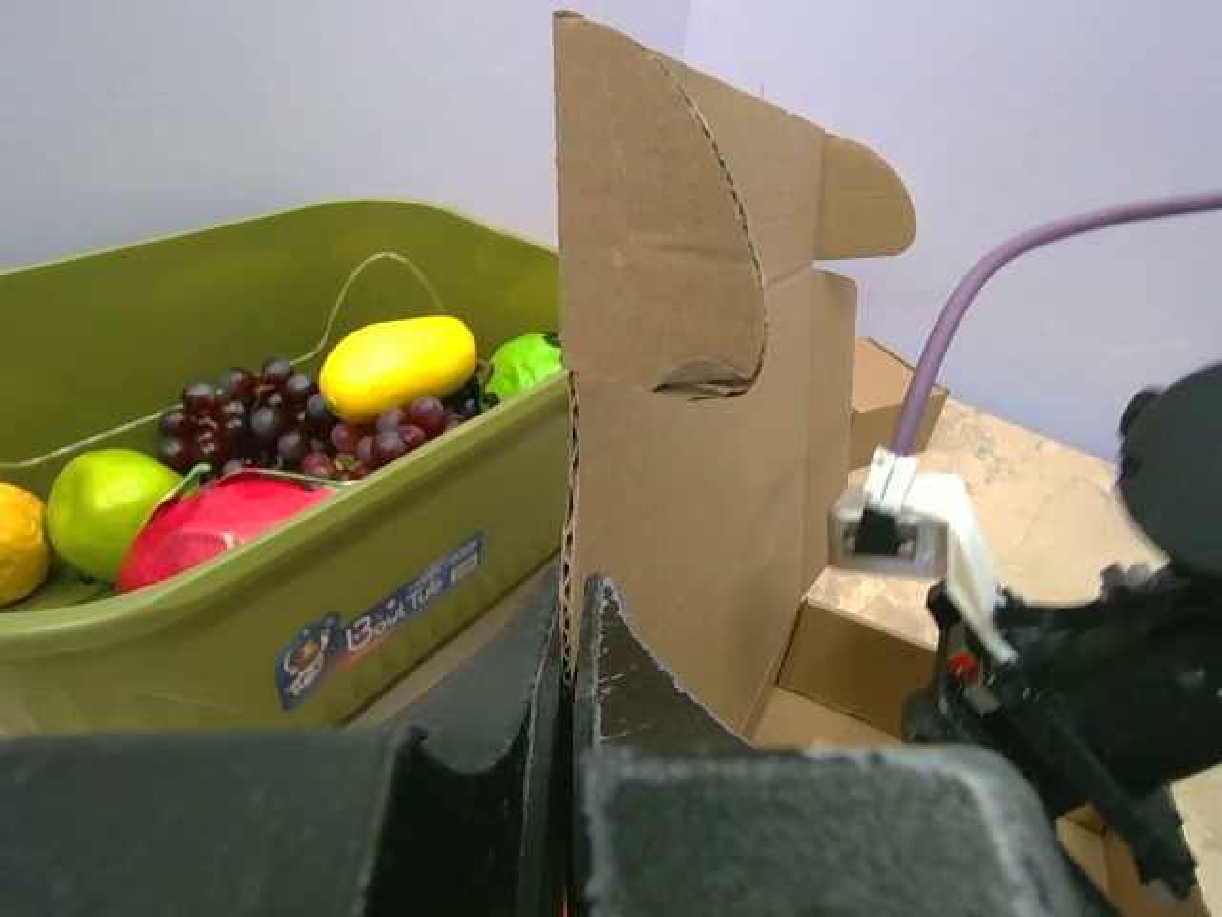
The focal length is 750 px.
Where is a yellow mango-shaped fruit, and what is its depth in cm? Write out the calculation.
Pixel: (388, 363)
Opposite edges: (319, 389), (474, 339)
Size in pixels = sqrt((474 - 319)**2 + (389 - 339)**2) = 163 px
Actual size ~ 10.6 cm
Distance = focal length * actual size / size in pixels = 750 * 10.6 / 163 = 48.8 cm
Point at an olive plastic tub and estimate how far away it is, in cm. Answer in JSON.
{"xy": [287, 631], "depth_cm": 29.0}
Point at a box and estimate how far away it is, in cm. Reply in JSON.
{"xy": [881, 371], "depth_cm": 64.3}
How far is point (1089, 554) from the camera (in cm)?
57.2
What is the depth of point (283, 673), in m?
0.300
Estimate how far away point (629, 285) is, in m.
0.128
